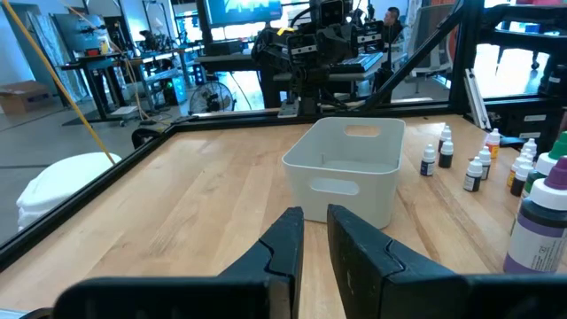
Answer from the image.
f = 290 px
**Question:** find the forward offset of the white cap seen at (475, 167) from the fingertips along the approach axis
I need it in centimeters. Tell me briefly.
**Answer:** Approx. 26.8 cm.

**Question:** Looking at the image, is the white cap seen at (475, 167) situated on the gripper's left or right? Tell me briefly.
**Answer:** From what I can see, right.

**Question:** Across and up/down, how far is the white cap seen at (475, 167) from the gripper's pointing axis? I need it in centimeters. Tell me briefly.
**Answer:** You'd move 24.7 cm right and 8.2 cm down.

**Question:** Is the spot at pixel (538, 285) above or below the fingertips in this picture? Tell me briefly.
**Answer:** The spot at pixel (538, 285) appears below the fingertips in the picture.

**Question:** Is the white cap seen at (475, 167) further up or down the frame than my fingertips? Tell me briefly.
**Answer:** The white cap seen at (475, 167) is further up in the frame.

